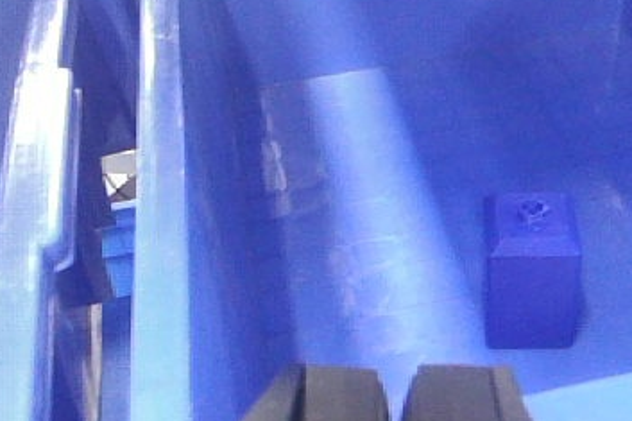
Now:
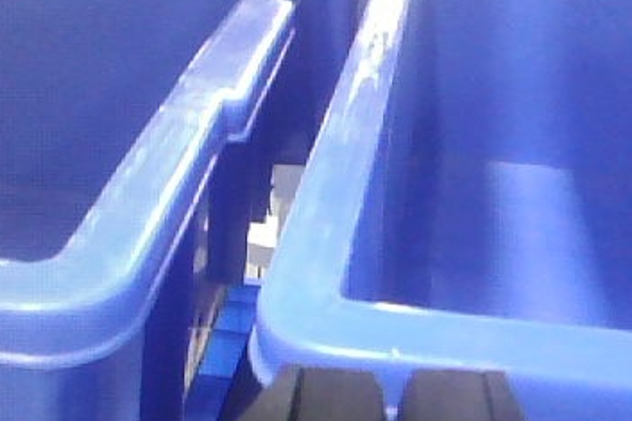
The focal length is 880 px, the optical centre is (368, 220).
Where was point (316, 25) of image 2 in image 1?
[99, 29]
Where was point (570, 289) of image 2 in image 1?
[404, 202]
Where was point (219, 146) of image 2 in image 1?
[51, 283]
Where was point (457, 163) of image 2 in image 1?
[277, 93]
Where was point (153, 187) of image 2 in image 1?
[10, 383]
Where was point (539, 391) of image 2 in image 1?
out of view
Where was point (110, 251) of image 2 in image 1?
out of view
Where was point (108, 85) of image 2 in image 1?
out of view
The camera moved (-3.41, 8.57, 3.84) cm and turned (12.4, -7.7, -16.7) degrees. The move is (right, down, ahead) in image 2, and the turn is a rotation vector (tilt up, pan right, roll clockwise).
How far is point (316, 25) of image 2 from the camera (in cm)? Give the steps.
Match in image 1: (99, 29)
Lens distortion: small
With the camera's turn undone = (99, 29) rotated by (-12.4, 7.7, 16.7) degrees = (264, 174)
Shift in y = 174 − 25 = 149 px
Pixels from centre = 174 − 220 = -46 px
Depth = (focal length × move down − pixels from centre × move ahead) ÷ shift = (880 × 8.57 − (-46) × 3.84) ÷ 149 = (7541.6 − (-176.64)) ÷ 149 = 7718.24 ÷ 149 = 51.8 cm
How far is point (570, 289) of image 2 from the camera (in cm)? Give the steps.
Match in image 1: (404, 202)
Lens distortion: small
With the camera's turn undone = (404, 202) rotated by (-12.4, 7.7, 16.7) degrees = (500, 423)
Shift in y = 423 − 289 = 134 px
Pixels from centre = 423 − 220 = 203 px
Depth = (focal length × move down − pixels from centre × move ahead) ÷ shift = (880 × 8.57 − 203 × 3.84) ÷ 134 = (7541.6 − 779.52) ÷ 134 = 6762.08 ÷ 134 = 50.5 cm
